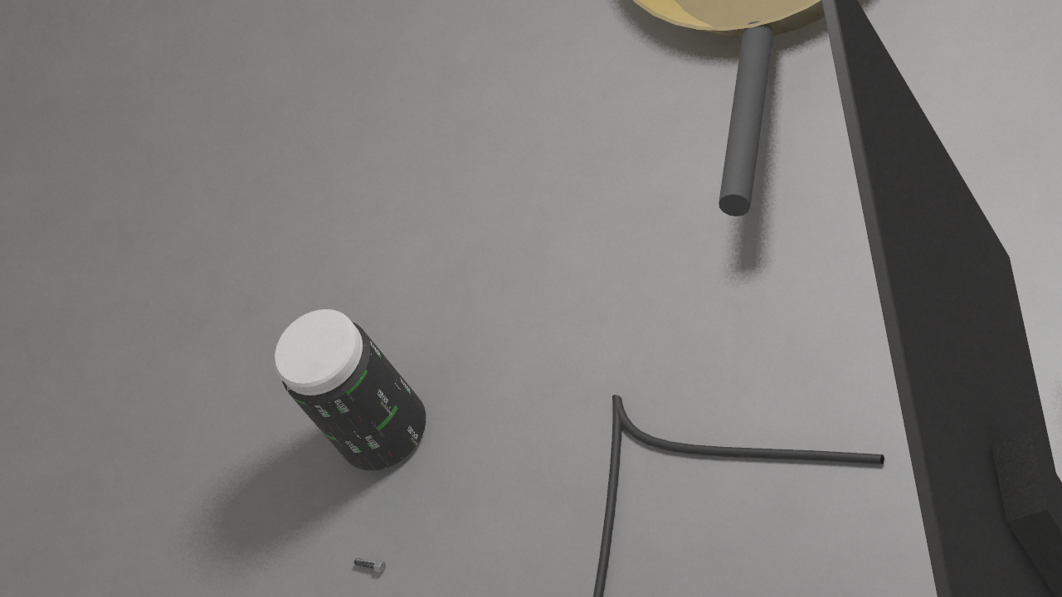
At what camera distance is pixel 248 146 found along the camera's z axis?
3.460 m

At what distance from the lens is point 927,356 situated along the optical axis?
8.596 feet

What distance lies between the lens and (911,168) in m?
2.771

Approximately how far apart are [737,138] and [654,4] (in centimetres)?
18.0

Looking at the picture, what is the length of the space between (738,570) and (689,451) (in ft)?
0.340

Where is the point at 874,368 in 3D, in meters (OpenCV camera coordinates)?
(0.233, 0.048, 3.125)

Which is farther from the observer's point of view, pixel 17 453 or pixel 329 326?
pixel 17 453

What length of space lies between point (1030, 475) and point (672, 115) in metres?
0.690

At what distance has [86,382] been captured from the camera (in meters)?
3.400

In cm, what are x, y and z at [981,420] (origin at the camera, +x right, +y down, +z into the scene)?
(26.6, 7.2, 271.7)

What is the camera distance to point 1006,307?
9.635 ft

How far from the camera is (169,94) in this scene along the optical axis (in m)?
3.520

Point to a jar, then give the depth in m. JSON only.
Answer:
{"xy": [349, 390], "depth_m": 3.164}

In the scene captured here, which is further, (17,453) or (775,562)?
(17,453)

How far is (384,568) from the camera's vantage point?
10.494ft

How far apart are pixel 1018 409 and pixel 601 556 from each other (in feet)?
1.268

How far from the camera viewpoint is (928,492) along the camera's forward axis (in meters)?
2.503
